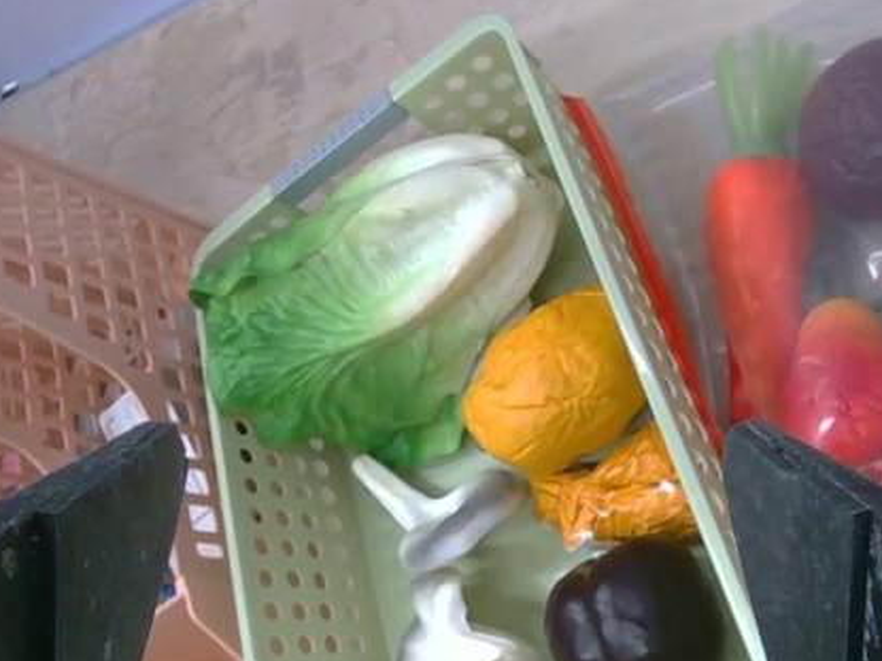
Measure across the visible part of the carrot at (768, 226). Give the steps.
Actual size ≈ 3.8 cm
Edges: (706, 226), (812, 226)
Size in the image = 812 - 706 = 106 px
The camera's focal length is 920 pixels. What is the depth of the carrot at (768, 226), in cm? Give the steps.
Distance = focal length * actual size / size in the image = 920 * 3.8 / 106 = 33.0 cm
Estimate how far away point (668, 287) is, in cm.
38.1
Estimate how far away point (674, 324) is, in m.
0.361
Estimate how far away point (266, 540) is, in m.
0.410
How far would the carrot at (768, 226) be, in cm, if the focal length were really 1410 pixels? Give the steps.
Distance = focal length * actual size / size in the image = 1410 * 3.8 / 106 = 50.5 cm
